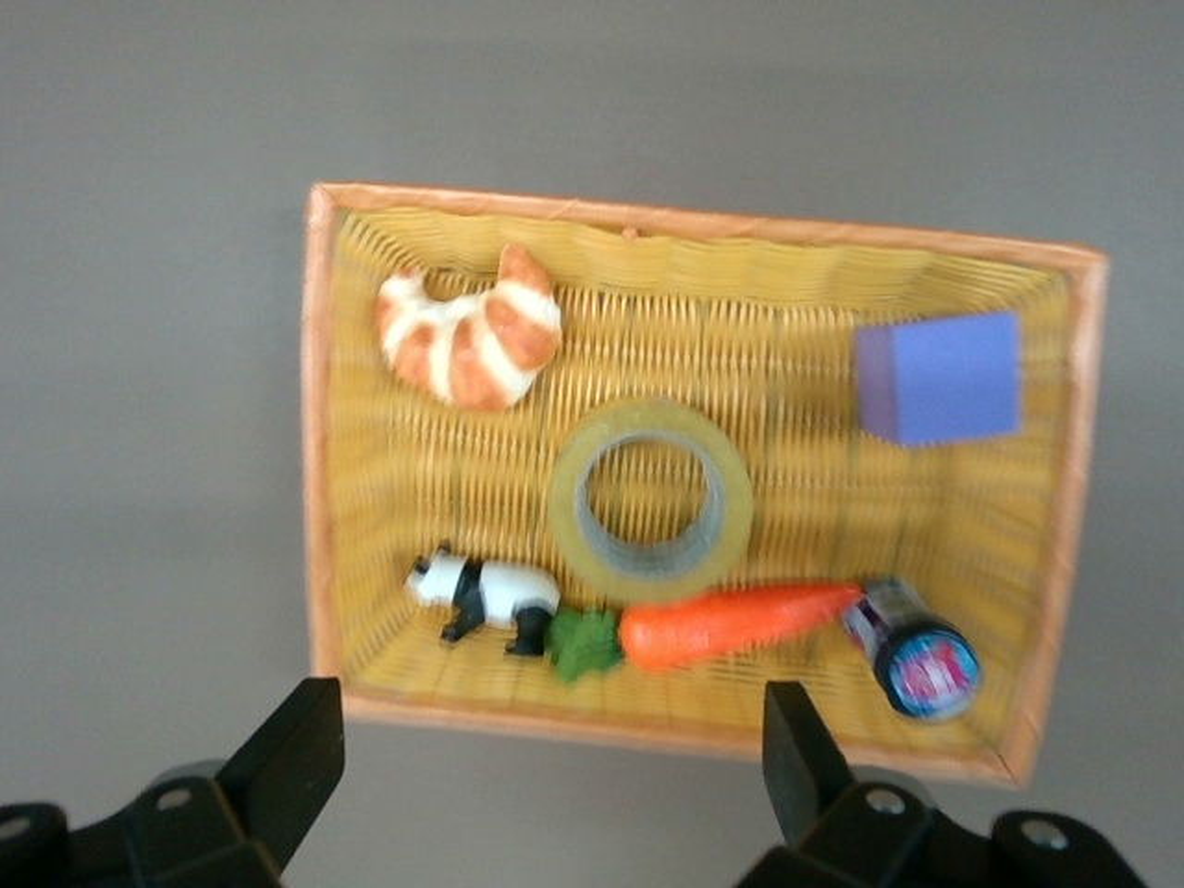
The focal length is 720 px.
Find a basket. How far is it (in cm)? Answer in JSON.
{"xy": [729, 315], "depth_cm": 41.7}
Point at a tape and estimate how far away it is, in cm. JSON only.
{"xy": [676, 568], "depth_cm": 40.3}
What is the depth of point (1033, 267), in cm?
35.2
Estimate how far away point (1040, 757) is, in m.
0.452
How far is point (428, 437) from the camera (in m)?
0.434
